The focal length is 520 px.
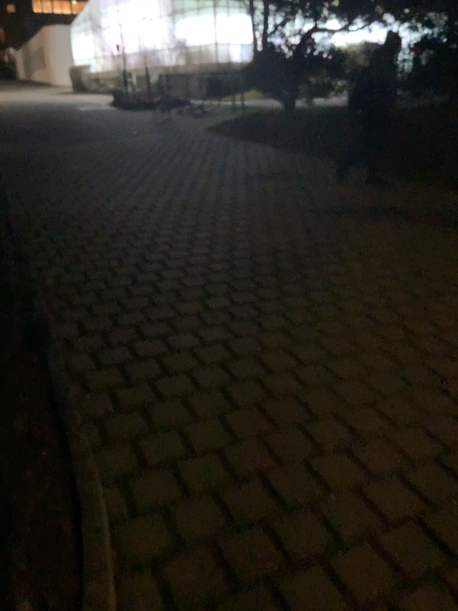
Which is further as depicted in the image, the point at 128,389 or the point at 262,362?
the point at 262,362

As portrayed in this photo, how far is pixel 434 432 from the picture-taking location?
226 centimetres

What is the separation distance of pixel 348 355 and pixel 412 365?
34cm

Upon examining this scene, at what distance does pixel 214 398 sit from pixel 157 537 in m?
0.82

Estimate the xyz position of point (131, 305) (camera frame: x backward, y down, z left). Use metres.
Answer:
(-3.36, 0.04, 0.63)

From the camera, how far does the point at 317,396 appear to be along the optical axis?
2.50m

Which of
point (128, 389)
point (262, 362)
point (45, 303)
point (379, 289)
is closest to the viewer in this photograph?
point (128, 389)

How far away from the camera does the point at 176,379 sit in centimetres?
260

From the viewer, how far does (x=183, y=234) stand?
477 centimetres

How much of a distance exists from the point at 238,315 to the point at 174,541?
5.63 feet

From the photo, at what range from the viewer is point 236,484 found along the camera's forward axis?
1956 mm

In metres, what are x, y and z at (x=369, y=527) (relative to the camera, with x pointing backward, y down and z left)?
(-1.79, 0.79, -0.49)

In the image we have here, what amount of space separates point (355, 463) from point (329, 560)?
0.49 m

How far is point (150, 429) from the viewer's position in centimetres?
223

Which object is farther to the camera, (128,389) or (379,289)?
(379,289)

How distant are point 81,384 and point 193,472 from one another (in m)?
0.81

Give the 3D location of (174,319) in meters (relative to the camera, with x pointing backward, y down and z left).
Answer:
(-3.19, 0.13, 0.33)

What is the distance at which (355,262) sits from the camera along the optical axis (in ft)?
13.6

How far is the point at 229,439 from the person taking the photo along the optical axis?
219 centimetres

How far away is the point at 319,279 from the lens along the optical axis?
3.82m

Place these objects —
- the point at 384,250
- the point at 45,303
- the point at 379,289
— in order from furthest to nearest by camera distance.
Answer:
the point at 384,250
the point at 379,289
the point at 45,303

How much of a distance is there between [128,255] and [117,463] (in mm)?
2439
